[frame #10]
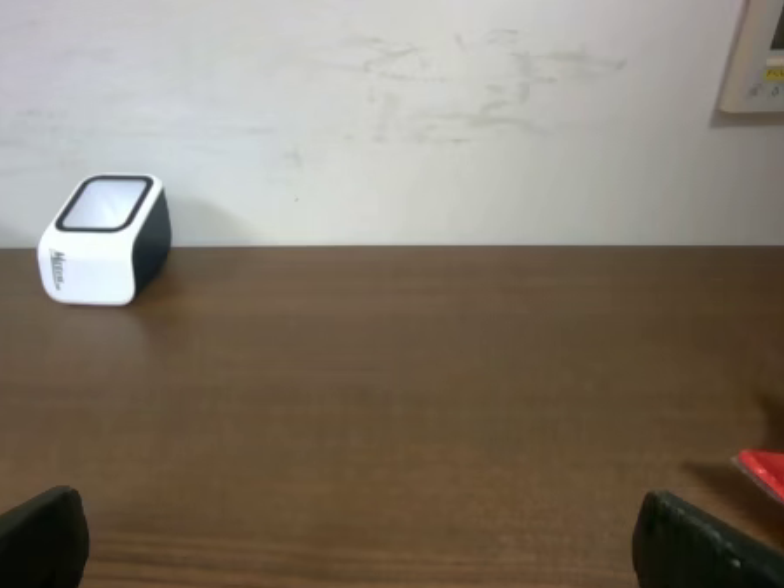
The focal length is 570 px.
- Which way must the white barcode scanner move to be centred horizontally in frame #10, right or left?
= right
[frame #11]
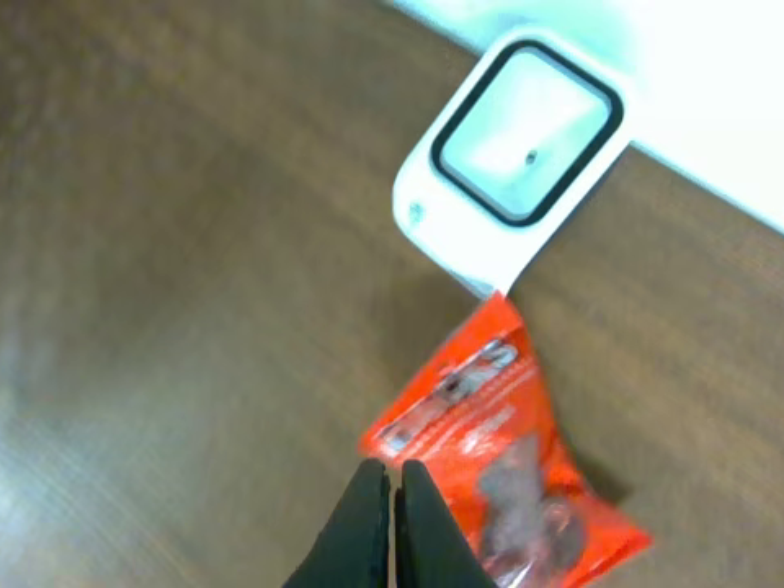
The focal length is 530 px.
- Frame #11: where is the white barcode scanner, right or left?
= right
